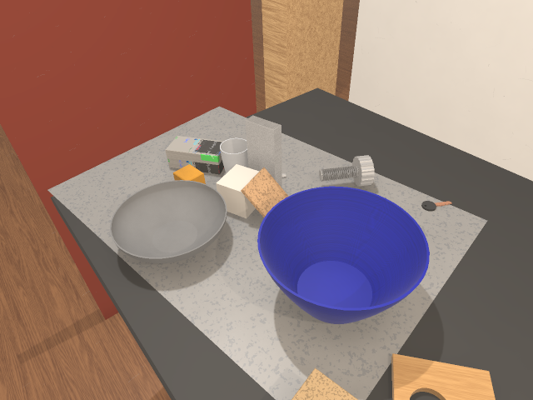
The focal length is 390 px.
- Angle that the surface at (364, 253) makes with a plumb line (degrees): 29
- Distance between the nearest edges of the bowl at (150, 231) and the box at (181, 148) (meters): 0.077
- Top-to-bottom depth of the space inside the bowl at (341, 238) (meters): 0.089
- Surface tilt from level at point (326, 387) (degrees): 0
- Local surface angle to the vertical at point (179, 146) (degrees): 90
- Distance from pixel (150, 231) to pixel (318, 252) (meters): 0.241
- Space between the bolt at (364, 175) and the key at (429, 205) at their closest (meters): 0.078
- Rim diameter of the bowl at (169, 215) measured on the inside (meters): 0.152
